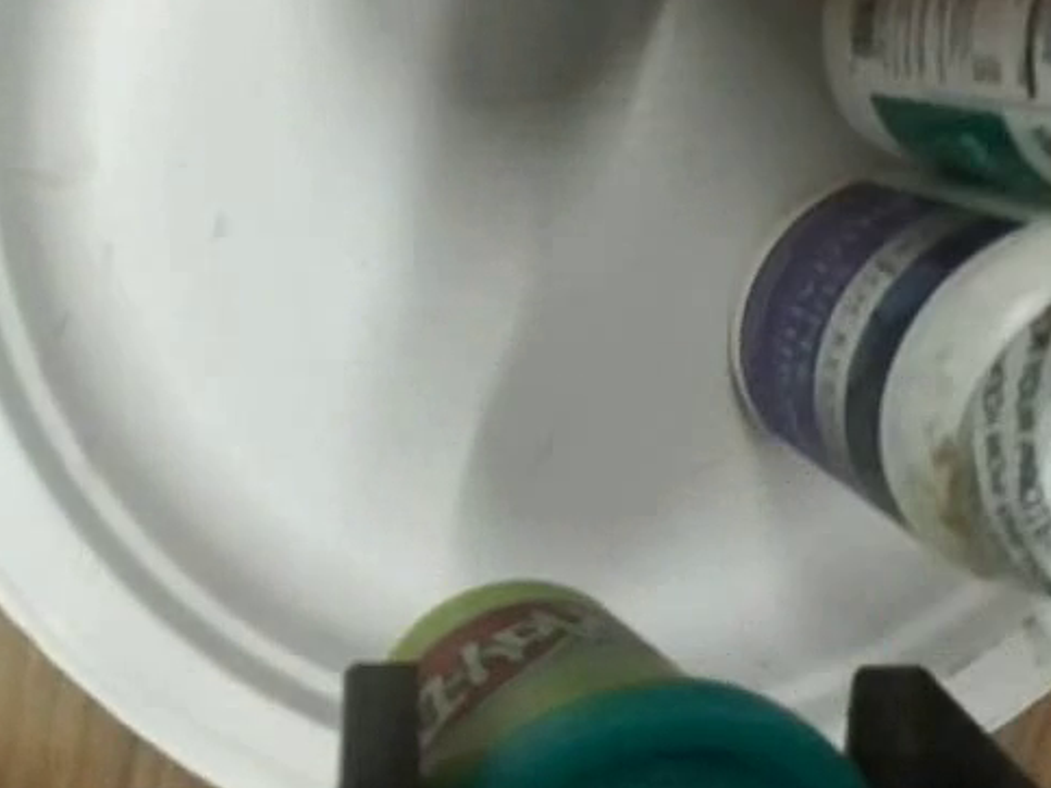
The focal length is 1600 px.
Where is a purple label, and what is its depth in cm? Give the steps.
Location: (880, 242)
Opposite edges: (804, 454), (910, 194)
Size in the image = √((910 - 804)² + (454 - 194)²) = 281 px
Physical size ≈ 3.7 cm
Depth = focal length × physical size / size in the image = 1600 × 3.7 / 281 = 21.1 cm
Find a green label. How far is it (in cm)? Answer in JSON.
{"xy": [958, 138], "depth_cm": 19.8}
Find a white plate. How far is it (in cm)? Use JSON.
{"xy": [301, 203], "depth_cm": 22.7}
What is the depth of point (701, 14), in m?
0.225
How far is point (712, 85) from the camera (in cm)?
22.9
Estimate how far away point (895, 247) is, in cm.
20.3
